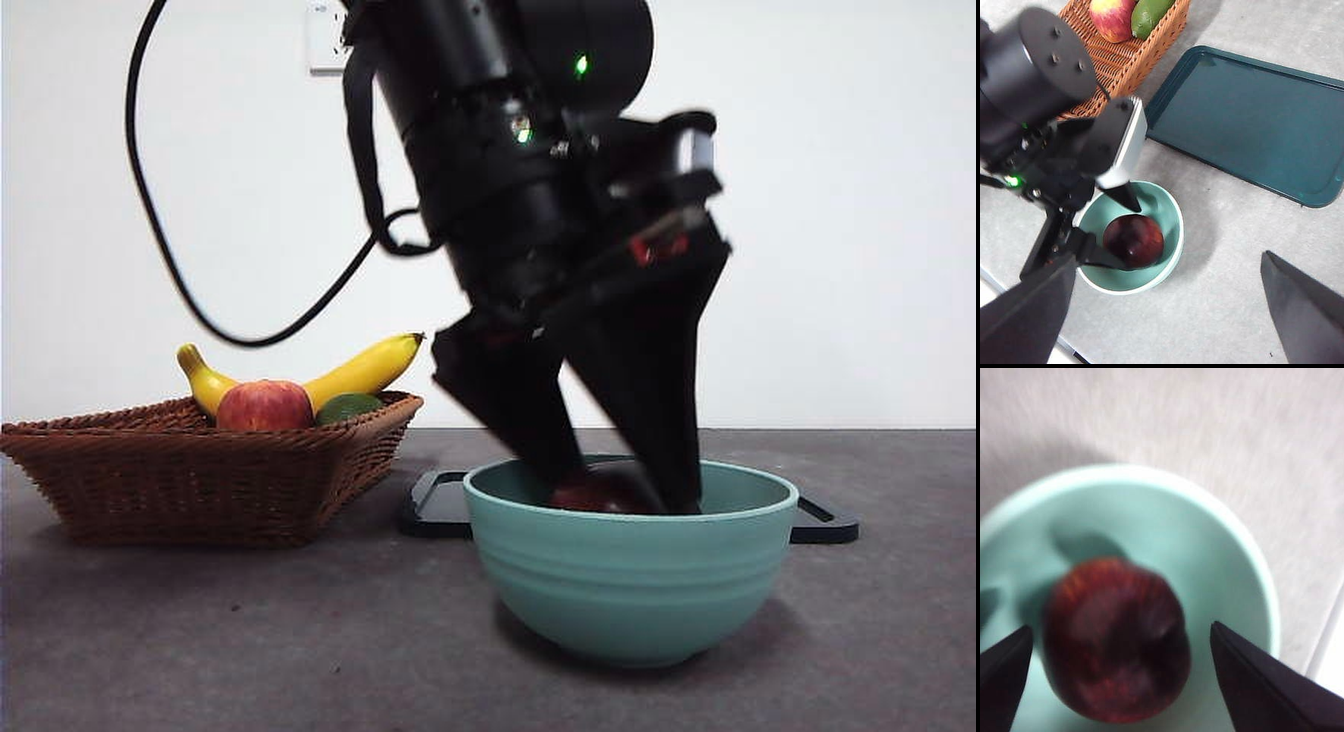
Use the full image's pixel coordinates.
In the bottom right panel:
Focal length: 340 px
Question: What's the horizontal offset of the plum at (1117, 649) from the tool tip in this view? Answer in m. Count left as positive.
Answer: 0.003

